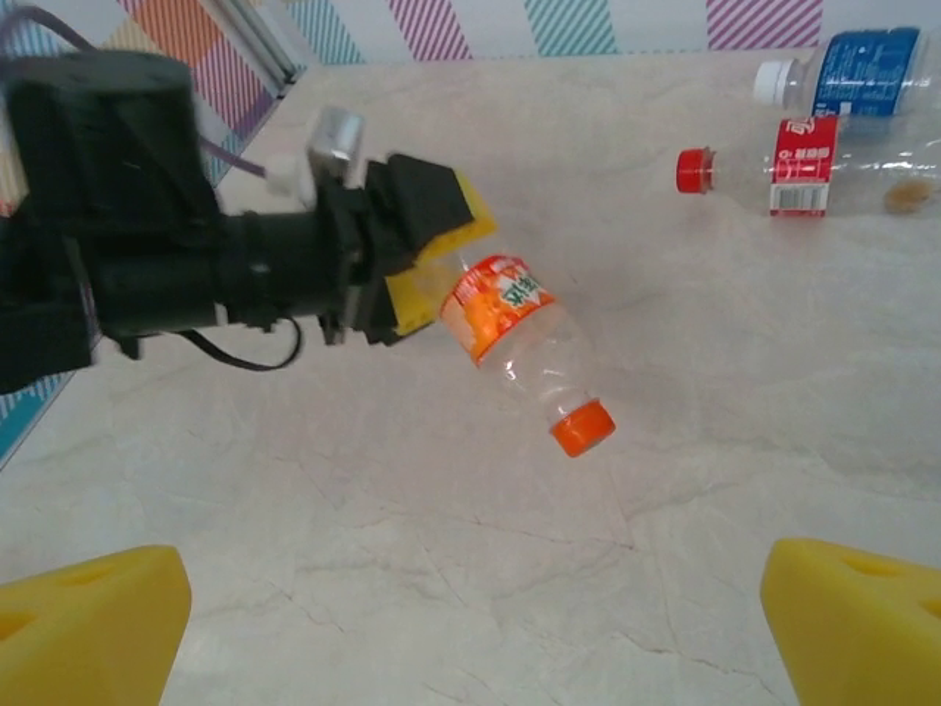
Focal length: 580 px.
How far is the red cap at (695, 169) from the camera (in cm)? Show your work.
Real span ~ 2.9 cm
Edges: (695, 149), (695, 193)
Apparent span = 193 - 149 = 44 px
Distance = focal length * real span / apparent span = 580 * 2.9 / 44 = 38.2 cm
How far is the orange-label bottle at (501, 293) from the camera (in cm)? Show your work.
Real span ~ 5.5 cm
Edges: (453, 333), (528, 272)
Apparent span = sqrt((528 - 453)**2 + (333 - 272)**2) = 97 px
Distance = focal length * real span / apparent span = 580 * 5.5 / 97 = 32.9 cm
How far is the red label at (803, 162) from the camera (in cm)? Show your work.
Real span ~ 5.7 cm
Edges: (798, 213), (809, 118)
Apparent span = sqrt((809 - 798)**2 + (213 - 118)**2) = 96 px
Distance = focal length * real span / apparent span = 580 * 5.7 / 96 = 34.4 cm
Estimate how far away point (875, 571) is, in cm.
7.7
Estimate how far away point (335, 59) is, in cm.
77.1
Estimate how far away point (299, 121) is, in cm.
72.4
